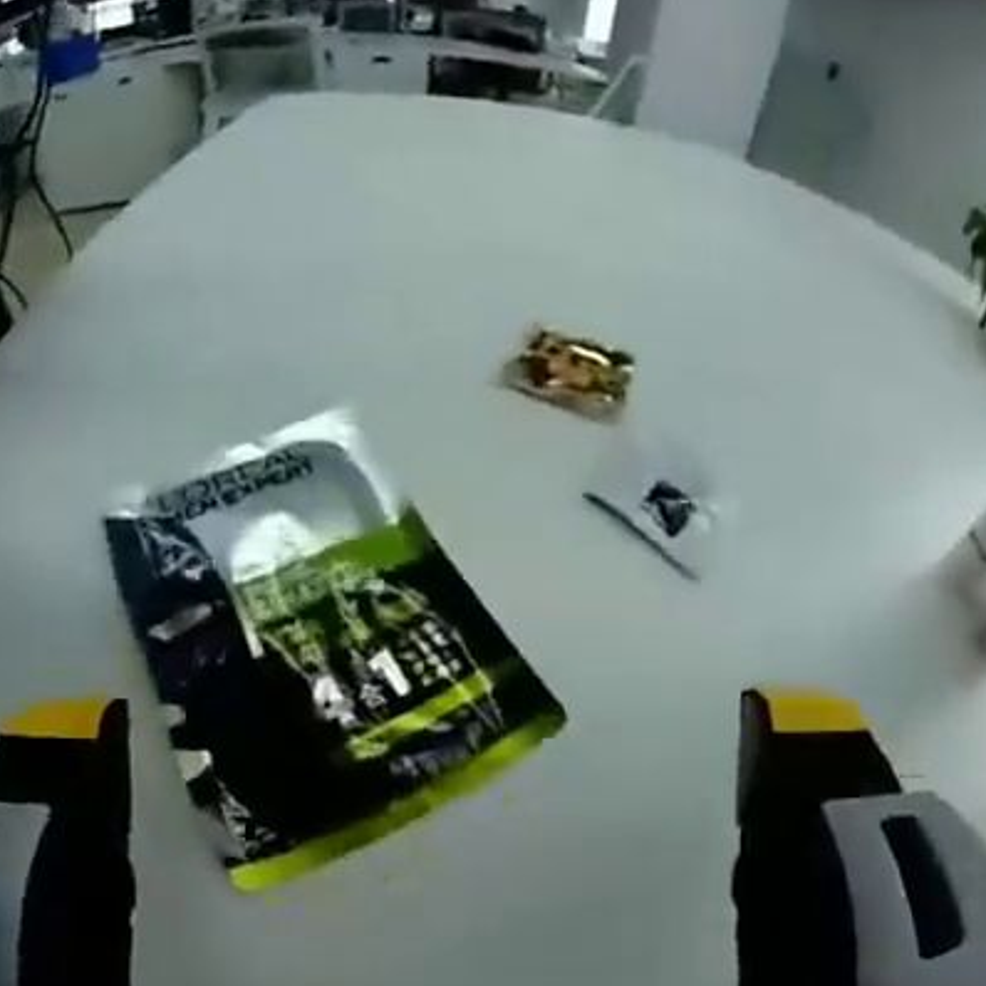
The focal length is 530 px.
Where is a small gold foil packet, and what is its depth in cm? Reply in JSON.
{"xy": [580, 375], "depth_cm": 26.9}
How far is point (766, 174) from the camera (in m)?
0.83
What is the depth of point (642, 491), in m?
0.22
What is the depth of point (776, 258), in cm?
45.7
